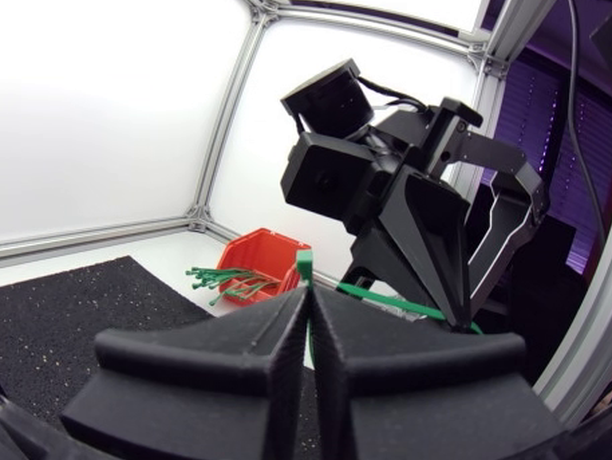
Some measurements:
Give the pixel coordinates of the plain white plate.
I can't answer that: there isn't a plain white plate in the photo.

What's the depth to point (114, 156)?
~61.3 cm

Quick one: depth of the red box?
~77.4 cm

